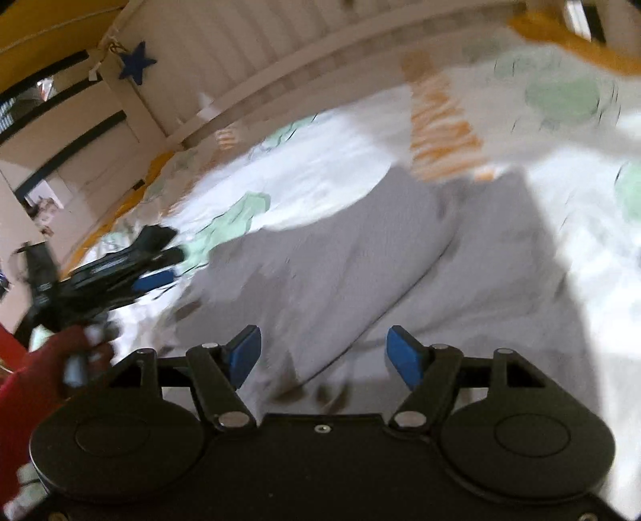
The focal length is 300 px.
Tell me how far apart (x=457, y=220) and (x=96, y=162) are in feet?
4.836

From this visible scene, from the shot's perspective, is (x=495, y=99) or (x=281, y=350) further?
(x=495, y=99)

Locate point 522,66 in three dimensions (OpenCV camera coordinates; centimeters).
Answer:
(42.7, -42.3, 42.8)

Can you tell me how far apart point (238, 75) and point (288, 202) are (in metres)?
0.984

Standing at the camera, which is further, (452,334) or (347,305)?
(347,305)

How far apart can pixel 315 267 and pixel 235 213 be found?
38.8 cm

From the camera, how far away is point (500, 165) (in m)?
0.272

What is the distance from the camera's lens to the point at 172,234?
27.92 inches

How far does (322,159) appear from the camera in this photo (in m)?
0.552

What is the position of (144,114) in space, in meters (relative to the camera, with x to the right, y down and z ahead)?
(-0.959, -0.795, 1.241)

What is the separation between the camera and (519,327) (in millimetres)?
148

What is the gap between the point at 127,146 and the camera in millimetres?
1170

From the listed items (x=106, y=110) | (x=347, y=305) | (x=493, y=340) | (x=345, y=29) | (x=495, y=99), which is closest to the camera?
(x=493, y=340)

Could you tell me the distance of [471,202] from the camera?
24.4 centimetres

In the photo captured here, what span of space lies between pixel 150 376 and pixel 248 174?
68.9 cm

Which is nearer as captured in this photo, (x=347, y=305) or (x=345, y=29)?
(x=347, y=305)

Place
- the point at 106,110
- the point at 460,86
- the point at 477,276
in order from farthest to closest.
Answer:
the point at 106,110 > the point at 460,86 > the point at 477,276

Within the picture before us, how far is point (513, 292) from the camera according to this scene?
0.163m

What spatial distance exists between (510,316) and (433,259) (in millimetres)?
78

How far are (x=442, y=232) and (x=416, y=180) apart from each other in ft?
0.276

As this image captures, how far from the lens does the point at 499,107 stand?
1.167 feet

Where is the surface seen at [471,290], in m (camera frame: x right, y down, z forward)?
(0.100, 0.018, 0.184)

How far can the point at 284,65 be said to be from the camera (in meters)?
0.991
